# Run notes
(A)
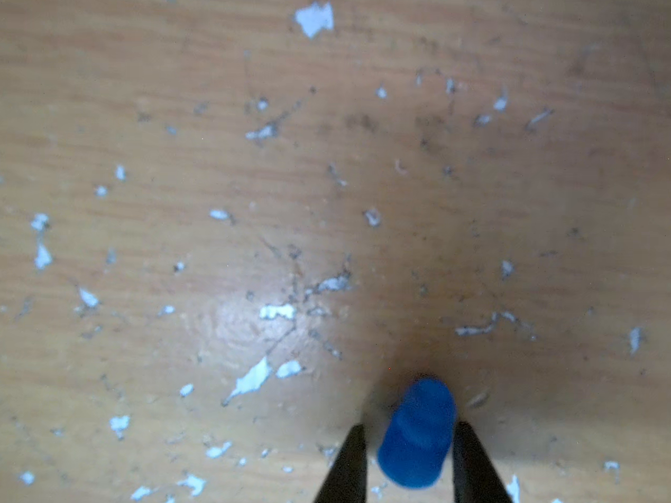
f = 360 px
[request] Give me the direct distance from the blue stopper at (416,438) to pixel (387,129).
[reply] Looks like 0.066 m.
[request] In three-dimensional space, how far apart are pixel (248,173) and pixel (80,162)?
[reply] Roughly 0.038 m in a straight line.
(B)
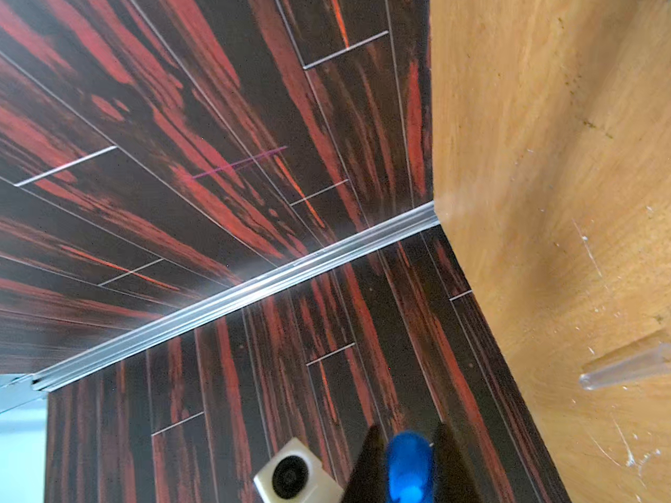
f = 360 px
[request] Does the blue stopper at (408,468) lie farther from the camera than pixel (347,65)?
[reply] no
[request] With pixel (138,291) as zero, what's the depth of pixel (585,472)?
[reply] My estimate is -0.334 m.
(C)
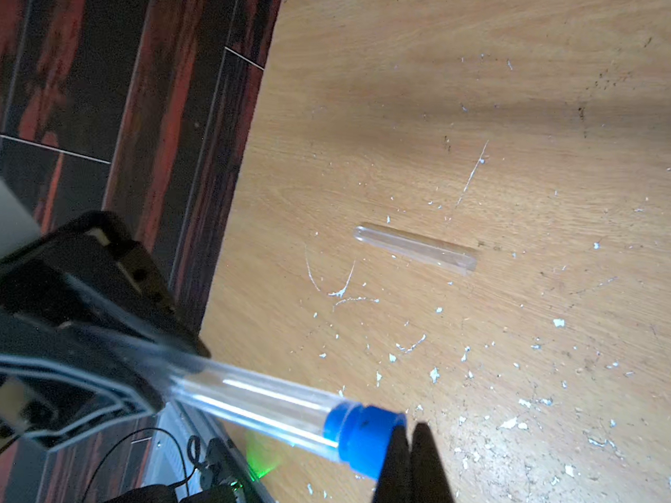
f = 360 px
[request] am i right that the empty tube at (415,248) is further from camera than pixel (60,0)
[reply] no
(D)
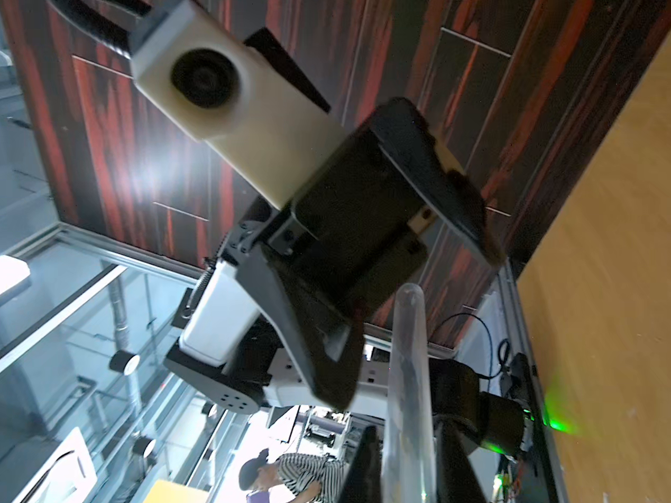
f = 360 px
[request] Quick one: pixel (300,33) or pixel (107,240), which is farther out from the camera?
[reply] Pixel (107,240) is the more distant one.
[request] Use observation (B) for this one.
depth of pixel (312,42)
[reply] It's roughly 0.393 m from the lens.
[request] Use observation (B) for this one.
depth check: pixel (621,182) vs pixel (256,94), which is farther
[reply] Pixel (256,94), by depth.
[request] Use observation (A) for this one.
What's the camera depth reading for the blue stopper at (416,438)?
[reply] About 0.082 m from the camera.
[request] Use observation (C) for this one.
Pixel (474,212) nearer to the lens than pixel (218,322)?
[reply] yes
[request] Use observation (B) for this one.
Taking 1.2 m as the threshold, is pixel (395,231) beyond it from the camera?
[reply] no
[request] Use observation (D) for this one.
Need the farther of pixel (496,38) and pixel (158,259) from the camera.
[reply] Farther: pixel (158,259)
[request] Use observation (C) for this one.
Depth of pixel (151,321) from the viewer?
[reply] 0.151 m.
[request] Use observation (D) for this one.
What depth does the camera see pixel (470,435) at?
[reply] Close to 0.418 m.
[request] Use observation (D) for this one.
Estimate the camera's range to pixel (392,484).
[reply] Roughly 0.072 m.
